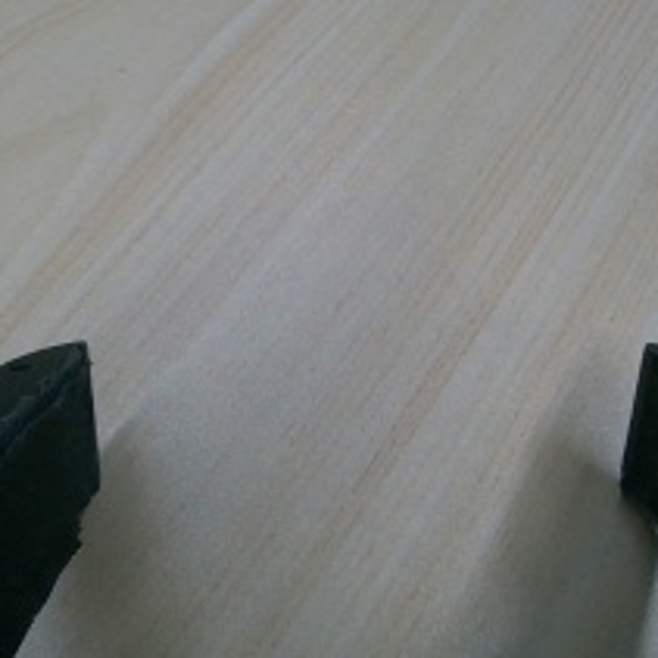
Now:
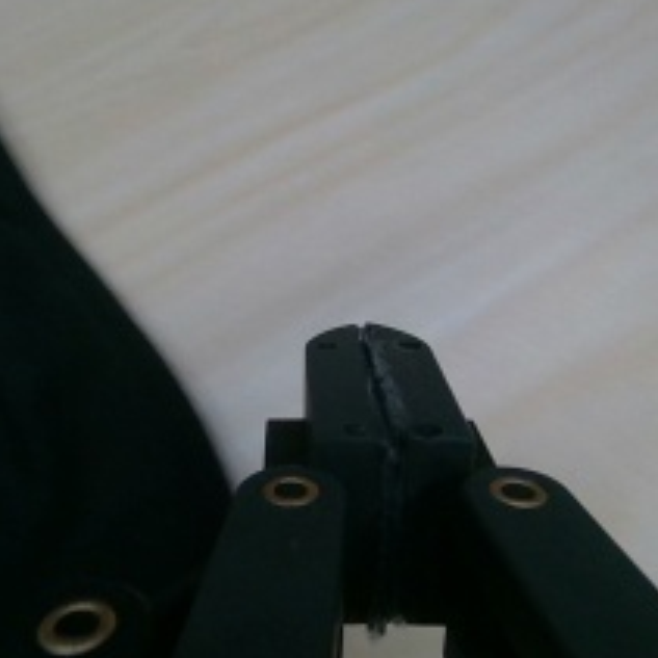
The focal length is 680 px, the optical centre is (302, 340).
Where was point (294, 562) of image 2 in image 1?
on the gripper
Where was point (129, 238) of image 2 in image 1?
out of view
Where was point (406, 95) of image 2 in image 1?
out of view
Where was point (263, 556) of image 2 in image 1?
on the gripper
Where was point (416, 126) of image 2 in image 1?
out of view
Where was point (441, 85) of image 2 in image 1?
out of view
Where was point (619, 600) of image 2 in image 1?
on the gripper
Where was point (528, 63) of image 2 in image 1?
out of view
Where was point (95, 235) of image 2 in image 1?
out of view
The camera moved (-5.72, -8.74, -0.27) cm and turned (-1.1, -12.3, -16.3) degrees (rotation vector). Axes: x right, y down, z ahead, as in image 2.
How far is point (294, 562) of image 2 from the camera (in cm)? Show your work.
Same point in image 1: it moves with the camera, so can't triangulate
Depth ≈ 6.2 cm
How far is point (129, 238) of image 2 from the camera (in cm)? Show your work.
Same point in image 1: out of view, so can't triangulate
Depth ≈ 18.3 cm
